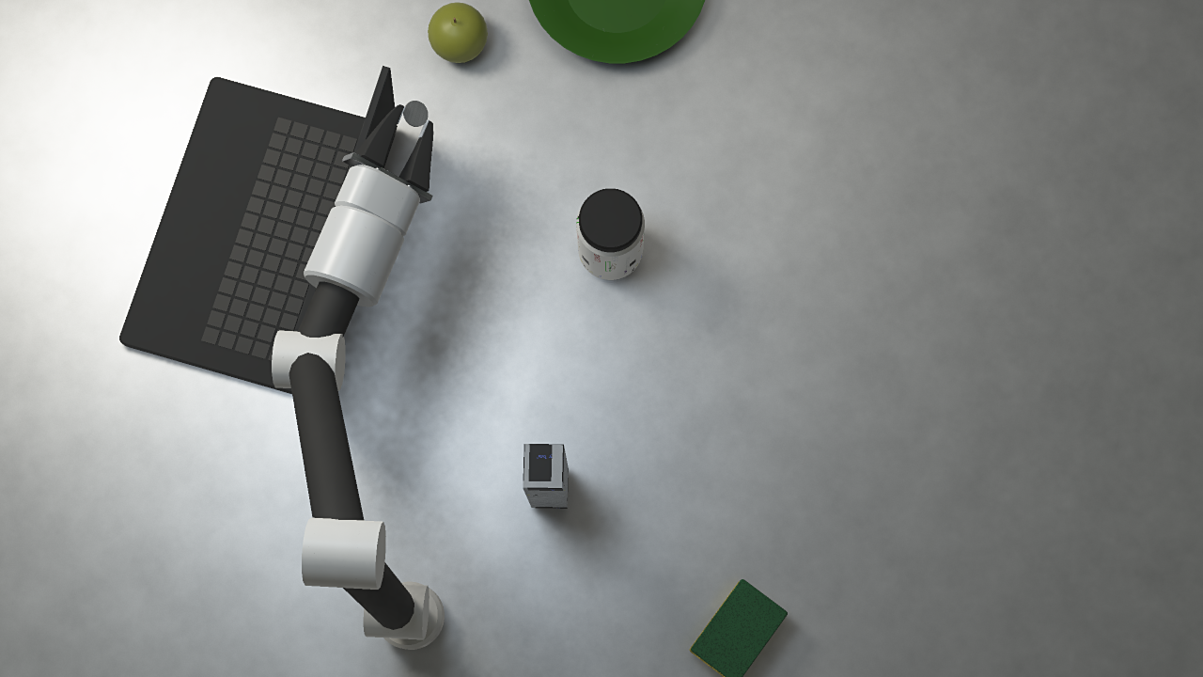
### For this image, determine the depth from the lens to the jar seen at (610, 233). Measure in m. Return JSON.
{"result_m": 1.7}

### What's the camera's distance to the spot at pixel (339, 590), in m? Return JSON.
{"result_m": 1.8}

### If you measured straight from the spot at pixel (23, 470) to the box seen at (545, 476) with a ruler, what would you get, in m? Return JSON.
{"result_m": 0.6}

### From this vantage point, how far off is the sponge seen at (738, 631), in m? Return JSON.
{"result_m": 1.7}

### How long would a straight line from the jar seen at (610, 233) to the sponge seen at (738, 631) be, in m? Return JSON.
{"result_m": 0.4}

